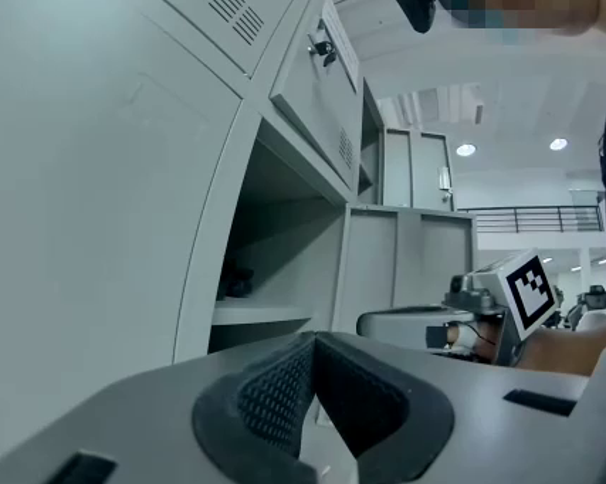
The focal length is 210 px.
The spot at (398, 207) is further than the spot at (178, 101) by how much?
Answer: approx. 25.1cm
Estimate the distance that separates the spot at (178, 101) and the spot at (349, 152).
Answer: approx. 35.6cm
If I drew a straight line from the spot at (382, 83) to the spot at (141, 305), how long would it be?
Answer: approx. 189.9cm
Camera distance of the spot at (349, 152)?
Answer: approx. 42.1cm
Next: the spot at (382, 83) or the spot at (141, 305), which is closer to the camera?
Answer: the spot at (141, 305)
I need to know which of the spot at (148, 149) and the spot at (390, 41) is farther from the camera.
Answer: the spot at (390, 41)
